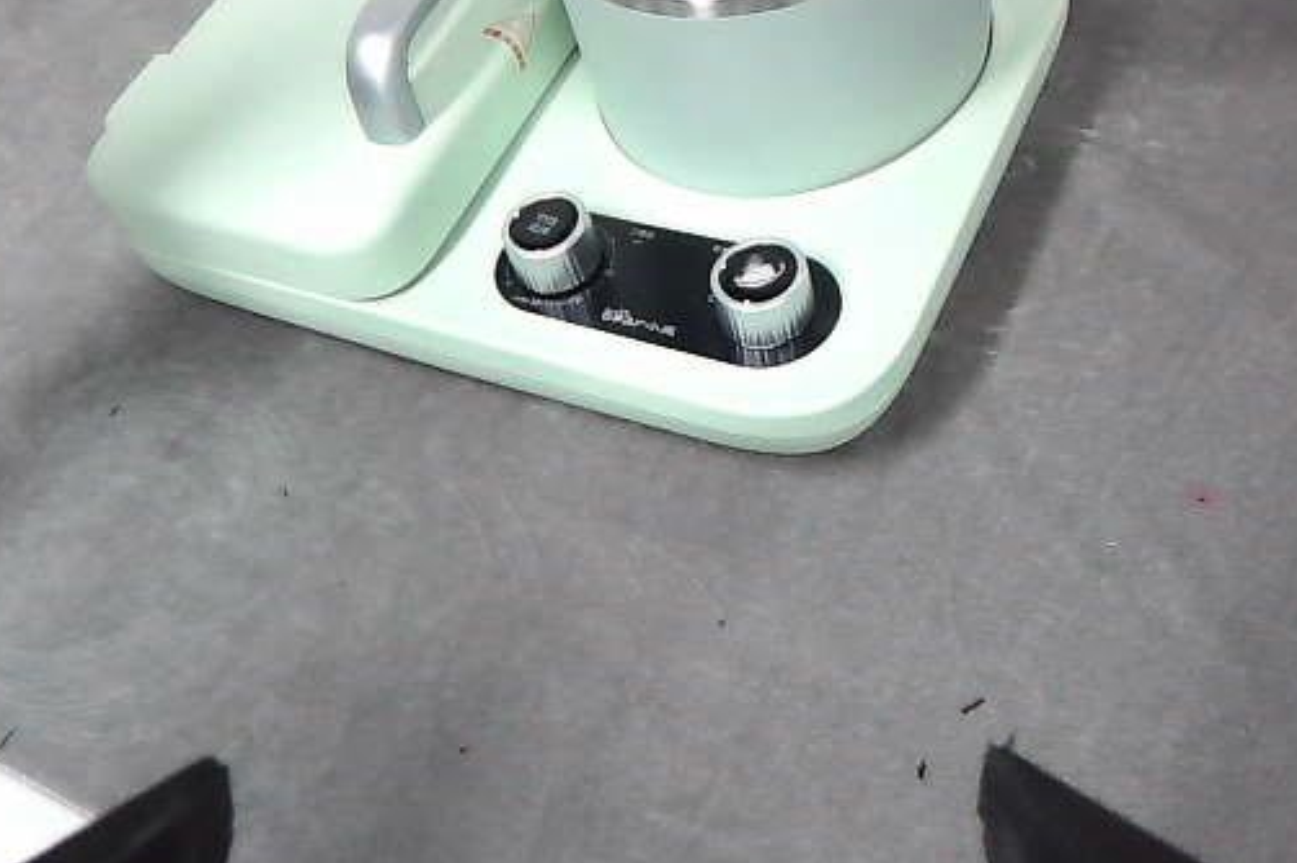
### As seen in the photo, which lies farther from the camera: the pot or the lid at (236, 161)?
the lid

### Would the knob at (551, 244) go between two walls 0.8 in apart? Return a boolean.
false

